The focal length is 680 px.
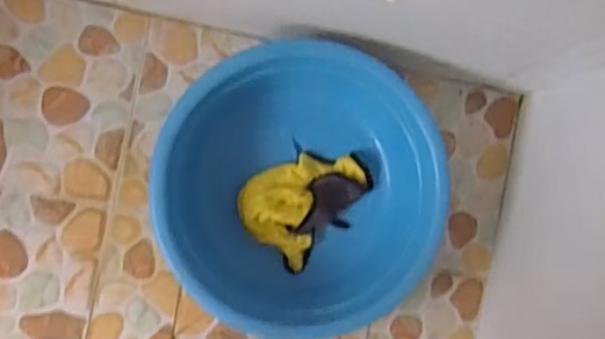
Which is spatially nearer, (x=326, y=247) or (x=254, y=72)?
(x=254, y=72)

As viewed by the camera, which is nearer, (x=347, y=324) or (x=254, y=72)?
(x=254, y=72)

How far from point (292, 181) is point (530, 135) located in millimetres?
370

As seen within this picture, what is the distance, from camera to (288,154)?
1071 mm

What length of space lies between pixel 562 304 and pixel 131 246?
2.053ft

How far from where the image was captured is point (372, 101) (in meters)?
1.029

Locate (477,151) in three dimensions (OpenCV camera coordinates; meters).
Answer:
(0.286, -0.029, 1.109)

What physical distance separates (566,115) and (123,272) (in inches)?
27.16

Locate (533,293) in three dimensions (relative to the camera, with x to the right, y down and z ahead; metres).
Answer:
(0.327, 0.175, 0.958)

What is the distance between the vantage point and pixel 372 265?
3.376 ft

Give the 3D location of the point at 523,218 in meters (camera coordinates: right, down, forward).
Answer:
(0.335, 0.075, 1.028)

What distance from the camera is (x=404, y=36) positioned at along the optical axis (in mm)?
1104

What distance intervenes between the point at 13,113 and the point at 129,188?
0.208 m

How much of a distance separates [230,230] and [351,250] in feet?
0.627

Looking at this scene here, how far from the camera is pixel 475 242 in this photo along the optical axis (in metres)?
1.104

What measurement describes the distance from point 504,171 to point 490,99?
120 mm

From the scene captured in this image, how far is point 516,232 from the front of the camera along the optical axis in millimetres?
1040

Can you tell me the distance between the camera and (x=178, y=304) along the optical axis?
1045 millimetres

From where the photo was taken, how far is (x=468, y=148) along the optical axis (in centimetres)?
111.2

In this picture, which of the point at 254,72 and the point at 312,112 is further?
the point at 312,112

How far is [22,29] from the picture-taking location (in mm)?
1036
